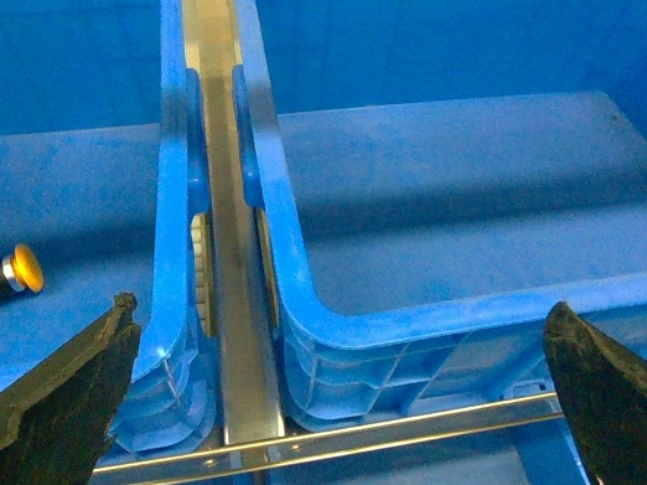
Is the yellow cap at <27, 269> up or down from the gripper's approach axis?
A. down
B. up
A

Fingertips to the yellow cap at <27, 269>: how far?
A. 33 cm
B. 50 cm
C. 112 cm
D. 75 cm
A

